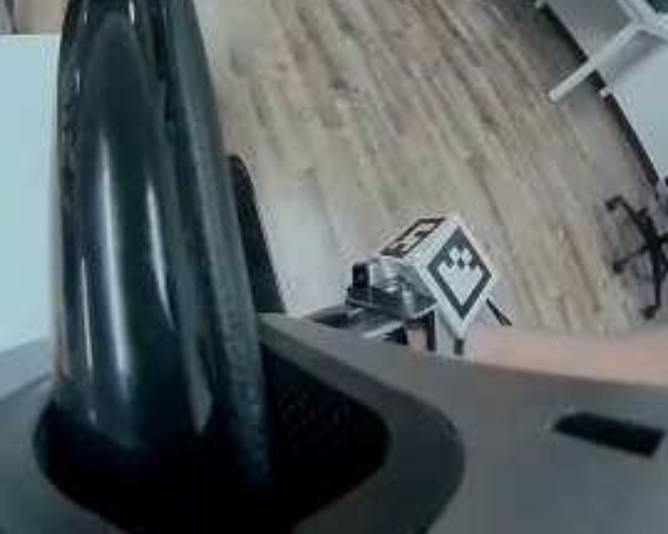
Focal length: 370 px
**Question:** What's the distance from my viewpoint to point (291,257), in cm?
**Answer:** 113.2 cm

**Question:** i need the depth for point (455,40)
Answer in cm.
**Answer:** 189.3 cm

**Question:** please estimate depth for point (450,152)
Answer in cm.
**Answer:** 157.4 cm

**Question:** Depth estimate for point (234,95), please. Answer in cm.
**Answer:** 114.5 cm

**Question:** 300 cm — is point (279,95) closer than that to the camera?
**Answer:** Yes

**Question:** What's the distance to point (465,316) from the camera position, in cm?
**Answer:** 31.0 cm

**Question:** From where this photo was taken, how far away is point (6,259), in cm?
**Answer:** 17.6 cm

